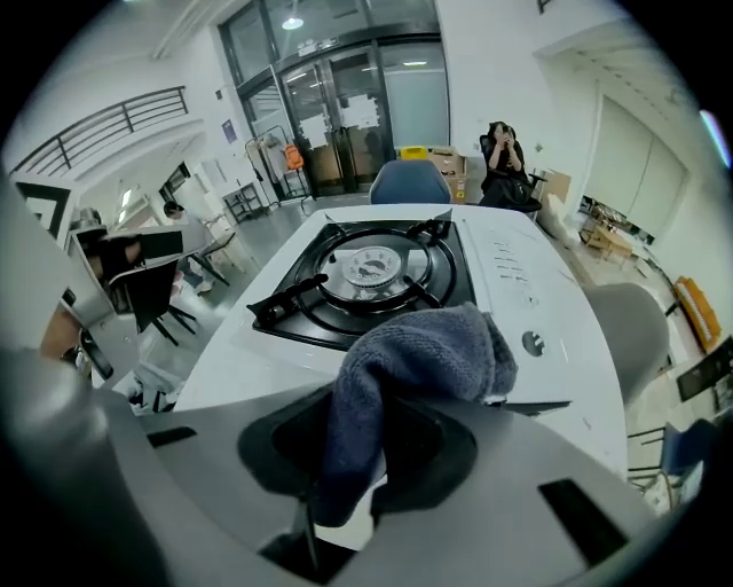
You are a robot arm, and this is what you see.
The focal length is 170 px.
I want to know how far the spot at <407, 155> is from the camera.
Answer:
The spot at <407, 155> is at a depth of 2086 mm.
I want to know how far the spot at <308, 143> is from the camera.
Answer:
The spot at <308, 143> is at a depth of 2413 mm.
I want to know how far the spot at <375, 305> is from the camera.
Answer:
The spot at <375, 305> is at a depth of 151 mm.
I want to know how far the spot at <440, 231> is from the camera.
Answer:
The spot at <440, 231> is at a depth of 211 mm.
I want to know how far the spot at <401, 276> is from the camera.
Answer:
The spot at <401, 276> is at a depth of 172 mm.
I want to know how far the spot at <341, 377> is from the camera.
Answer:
The spot at <341, 377> is at a depth of 87 mm.
